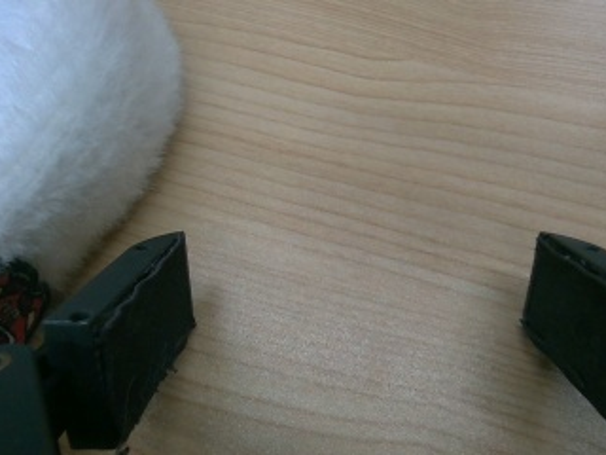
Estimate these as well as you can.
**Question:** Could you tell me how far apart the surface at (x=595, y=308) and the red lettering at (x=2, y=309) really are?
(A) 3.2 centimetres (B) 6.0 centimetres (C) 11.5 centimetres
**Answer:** C

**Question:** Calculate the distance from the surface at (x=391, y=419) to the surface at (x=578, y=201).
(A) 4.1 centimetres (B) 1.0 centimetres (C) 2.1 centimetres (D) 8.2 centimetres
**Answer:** D

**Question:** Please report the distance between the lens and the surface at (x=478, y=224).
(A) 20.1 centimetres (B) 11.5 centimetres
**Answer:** B

